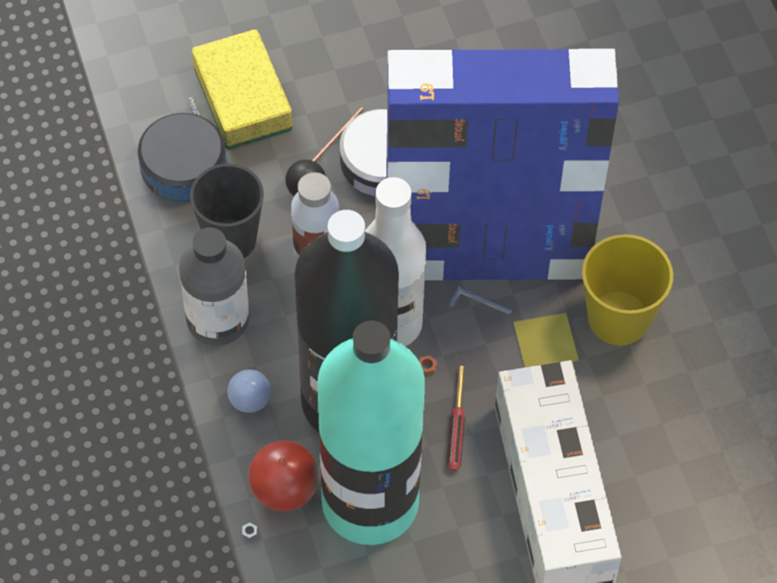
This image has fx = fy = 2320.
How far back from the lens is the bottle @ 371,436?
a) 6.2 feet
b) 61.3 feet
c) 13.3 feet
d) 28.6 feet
a) 6.2 feet
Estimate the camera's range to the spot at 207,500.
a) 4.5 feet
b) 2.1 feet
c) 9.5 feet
c) 9.5 feet
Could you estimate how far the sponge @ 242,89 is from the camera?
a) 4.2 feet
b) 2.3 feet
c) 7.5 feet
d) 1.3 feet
c) 7.5 feet
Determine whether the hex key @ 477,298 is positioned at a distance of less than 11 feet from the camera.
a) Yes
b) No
a) Yes
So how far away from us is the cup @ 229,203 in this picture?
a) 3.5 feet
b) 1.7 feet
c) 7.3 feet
c) 7.3 feet
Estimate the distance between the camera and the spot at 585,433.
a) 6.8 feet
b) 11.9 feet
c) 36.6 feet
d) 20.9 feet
a) 6.8 feet
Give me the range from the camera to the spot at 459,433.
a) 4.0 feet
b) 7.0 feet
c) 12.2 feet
b) 7.0 feet
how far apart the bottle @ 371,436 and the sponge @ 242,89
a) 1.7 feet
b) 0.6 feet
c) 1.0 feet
a) 1.7 feet
